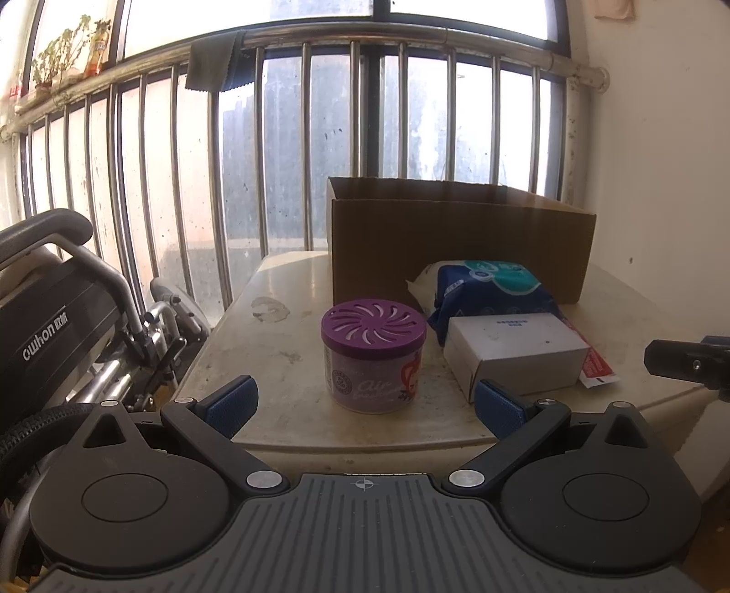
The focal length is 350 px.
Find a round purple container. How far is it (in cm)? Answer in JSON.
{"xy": [373, 340], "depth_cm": 19.4}
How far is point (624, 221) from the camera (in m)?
0.69
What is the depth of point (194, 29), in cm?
65.6
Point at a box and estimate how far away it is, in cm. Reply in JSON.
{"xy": [530, 353], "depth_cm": 20.7}
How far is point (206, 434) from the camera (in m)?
0.07
